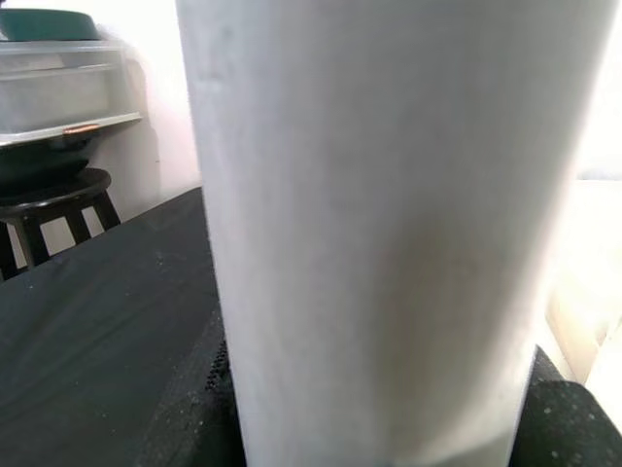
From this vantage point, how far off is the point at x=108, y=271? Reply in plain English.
The estimated depth of the point at x=108, y=271 from the camera is 42 centimetres.
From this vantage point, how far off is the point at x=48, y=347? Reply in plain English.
The estimated depth of the point at x=48, y=347 from the camera is 32 centimetres.
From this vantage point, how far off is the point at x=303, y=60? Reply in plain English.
The estimated depth of the point at x=303, y=60 from the camera is 4 centimetres.
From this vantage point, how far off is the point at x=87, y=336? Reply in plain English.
The estimated depth of the point at x=87, y=336 from the camera is 33 centimetres.
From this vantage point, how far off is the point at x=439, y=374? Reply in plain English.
The estimated depth of the point at x=439, y=374 from the camera is 5 centimetres.
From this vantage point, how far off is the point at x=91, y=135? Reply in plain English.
The estimated depth of the point at x=91, y=135 from the camera is 74 centimetres.
